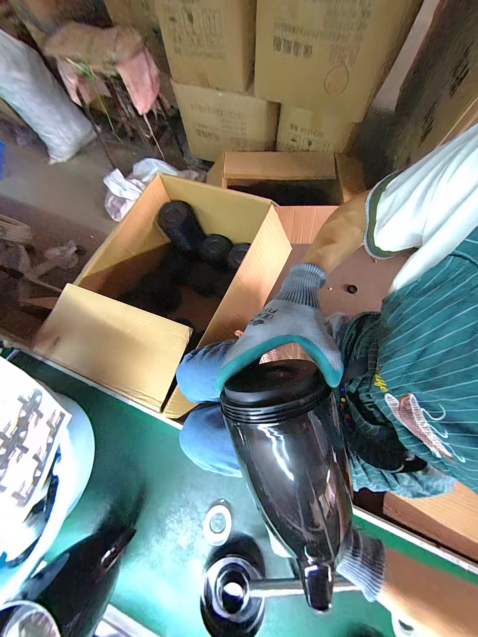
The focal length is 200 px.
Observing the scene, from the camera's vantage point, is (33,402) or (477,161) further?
(33,402)

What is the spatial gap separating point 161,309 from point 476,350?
84.9 cm

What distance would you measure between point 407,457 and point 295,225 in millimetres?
1179

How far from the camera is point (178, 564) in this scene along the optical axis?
1.332ft

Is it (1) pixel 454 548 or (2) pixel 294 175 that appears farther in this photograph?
(2) pixel 294 175

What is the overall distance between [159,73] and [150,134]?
0.366 metres

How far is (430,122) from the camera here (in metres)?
0.959

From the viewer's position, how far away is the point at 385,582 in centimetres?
21.6

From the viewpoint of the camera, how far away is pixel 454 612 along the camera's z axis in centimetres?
20.1

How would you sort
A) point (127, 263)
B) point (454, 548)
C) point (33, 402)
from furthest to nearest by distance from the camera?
1. point (127, 263)
2. point (454, 548)
3. point (33, 402)

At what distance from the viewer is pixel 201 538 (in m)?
0.417

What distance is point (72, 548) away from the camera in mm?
368

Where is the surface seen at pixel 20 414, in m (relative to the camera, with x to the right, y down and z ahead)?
(-0.416, 0.182, 0.387)

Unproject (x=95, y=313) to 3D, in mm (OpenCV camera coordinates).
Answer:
(-381, -12, 541)

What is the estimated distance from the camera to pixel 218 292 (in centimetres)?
89.4

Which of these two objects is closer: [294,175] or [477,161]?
[477,161]

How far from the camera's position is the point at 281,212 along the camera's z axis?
1120mm

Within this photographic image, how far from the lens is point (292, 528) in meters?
0.227

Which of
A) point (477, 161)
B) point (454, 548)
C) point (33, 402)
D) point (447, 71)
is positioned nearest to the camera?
point (477, 161)

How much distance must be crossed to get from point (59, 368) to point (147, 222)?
542 mm

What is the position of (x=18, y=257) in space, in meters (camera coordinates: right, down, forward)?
(-1.421, -0.396, 1.310)

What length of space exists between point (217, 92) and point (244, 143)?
1.048 feet

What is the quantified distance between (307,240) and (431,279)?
1213 millimetres
